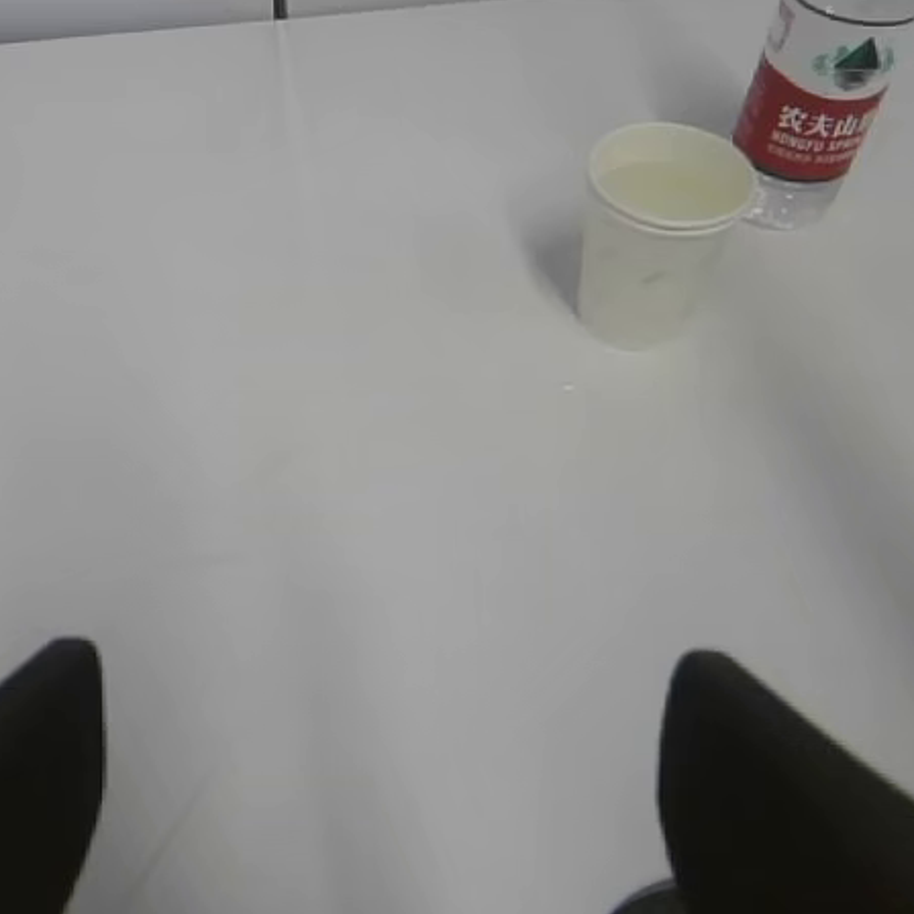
Query: What lateral offset do the fingertips have to make up to be aligned with the bottle? A rough figure will do.
Result: 20 cm right
Query: Is the target, the cup, left or right of where the fingers are?
Result: Right
Query: gripper pushed 70 cm where it points... still short of the bottle?
Result: Nope
Query: How far ahead, along the approach direction, is the cup from the gripper fingers? A rough figure will do.
Result: Roughly 35 cm
